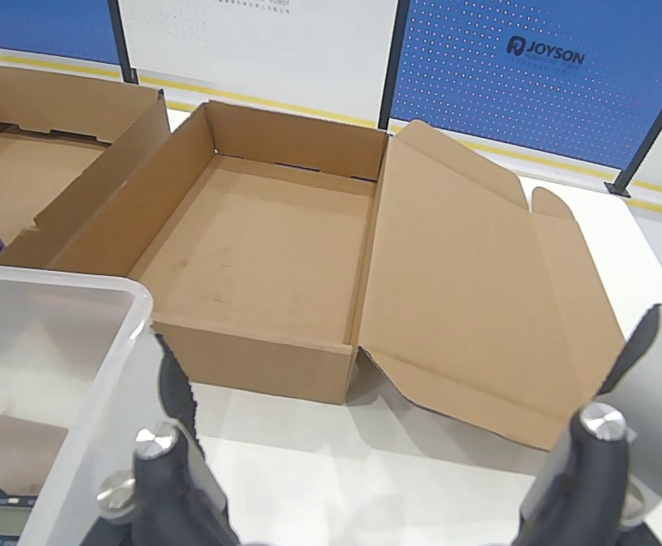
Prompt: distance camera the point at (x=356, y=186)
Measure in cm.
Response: 51.6 cm.

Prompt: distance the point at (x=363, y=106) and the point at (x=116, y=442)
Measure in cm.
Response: 253.7 cm.

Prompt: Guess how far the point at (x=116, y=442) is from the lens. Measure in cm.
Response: 8.7 cm.

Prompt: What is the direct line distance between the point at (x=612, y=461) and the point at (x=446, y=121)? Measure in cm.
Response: 253.9 cm.

